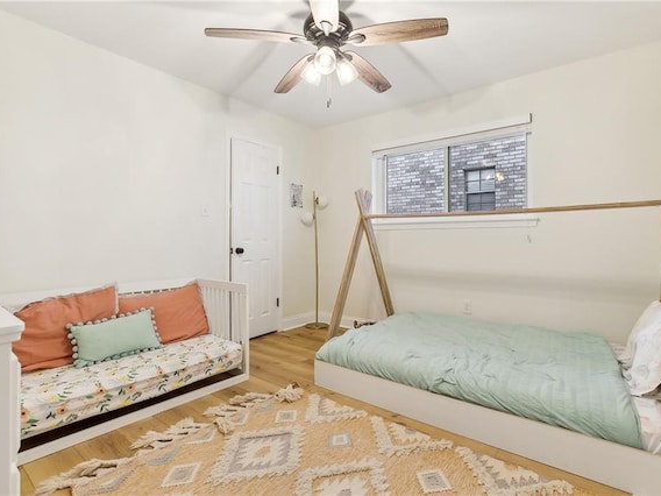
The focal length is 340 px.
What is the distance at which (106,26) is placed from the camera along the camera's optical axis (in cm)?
236

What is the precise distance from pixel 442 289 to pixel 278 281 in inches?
71.9

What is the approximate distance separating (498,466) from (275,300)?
2811mm

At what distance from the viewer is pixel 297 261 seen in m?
4.22

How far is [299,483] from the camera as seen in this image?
1498 mm

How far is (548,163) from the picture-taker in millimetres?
2826

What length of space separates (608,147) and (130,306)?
149 inches

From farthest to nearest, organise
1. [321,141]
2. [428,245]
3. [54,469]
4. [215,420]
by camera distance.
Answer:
[321,141] > [428,245] > [215,420] > [54,469]

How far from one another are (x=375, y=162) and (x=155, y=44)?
231cm

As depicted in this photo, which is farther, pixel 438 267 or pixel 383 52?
pixel 438 267

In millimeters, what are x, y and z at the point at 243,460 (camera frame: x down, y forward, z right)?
(1025, 1667, -415)

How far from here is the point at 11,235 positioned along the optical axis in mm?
2246

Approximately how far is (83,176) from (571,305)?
153 inches

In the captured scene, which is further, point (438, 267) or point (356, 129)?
point (356, 129)

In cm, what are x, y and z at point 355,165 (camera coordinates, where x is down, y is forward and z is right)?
(-98, 407, 31)

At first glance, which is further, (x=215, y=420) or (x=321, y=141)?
(x=321, y=141)

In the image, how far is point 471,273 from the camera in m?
3.23

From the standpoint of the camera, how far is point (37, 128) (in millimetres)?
2348

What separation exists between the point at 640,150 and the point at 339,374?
9.02ft

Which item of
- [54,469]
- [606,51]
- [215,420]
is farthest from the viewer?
[606,51]

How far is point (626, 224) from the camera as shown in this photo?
8.24ft

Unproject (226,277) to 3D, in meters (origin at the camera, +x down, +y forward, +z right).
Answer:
(0.30, 3.45, -1.03)

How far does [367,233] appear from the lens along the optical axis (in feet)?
10.3
